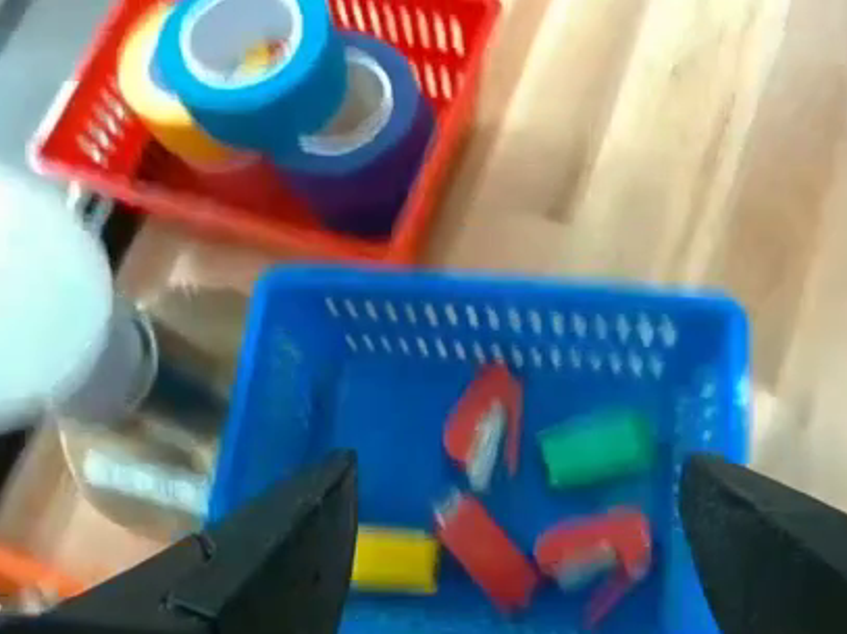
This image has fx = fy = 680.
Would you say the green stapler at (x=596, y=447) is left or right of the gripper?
Right.
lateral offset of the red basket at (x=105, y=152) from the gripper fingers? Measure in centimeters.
15.3 centimeters left.
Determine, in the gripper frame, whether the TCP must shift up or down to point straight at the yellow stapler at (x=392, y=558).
Down.
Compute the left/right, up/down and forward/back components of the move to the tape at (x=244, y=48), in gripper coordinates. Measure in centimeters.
8.6 centimeters left; 8.4 centimeters up; 16.0 centimeters forward.
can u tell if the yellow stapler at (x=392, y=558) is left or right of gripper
Left.
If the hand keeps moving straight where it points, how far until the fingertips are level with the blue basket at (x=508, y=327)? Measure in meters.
0.121 meters.
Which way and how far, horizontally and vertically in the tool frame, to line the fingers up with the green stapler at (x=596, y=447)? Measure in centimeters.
3.5 centimeters right; 4.5 centimeters down.
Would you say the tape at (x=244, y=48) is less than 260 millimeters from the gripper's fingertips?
Yes.
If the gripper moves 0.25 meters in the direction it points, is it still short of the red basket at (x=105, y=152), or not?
No.
